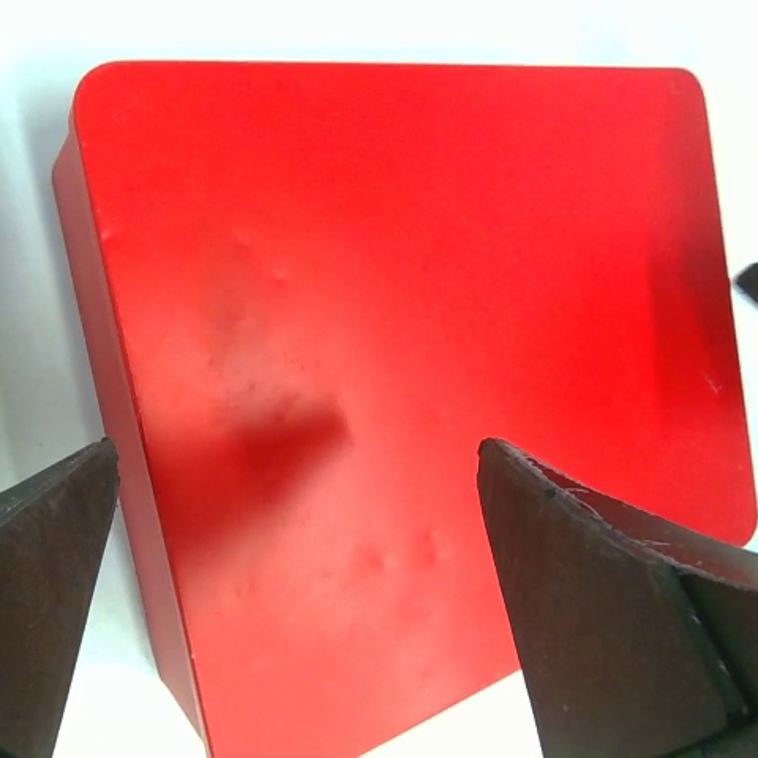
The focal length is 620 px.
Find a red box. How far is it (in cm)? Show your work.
Pixel: (351, 272)
Edge pixels: (370, 65), (452, 703)
Apparent span = sqrt((452 - 370)^2 + (703 - 65)^2) = 643 px
Actual span ≈ 19.7 cm
Distance from the camera = focal length * actual span / apparent span = 620 * 19.7 / 643 = 19.0 cm
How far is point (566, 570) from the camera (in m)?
0.10
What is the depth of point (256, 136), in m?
0.17
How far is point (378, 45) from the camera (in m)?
0.26
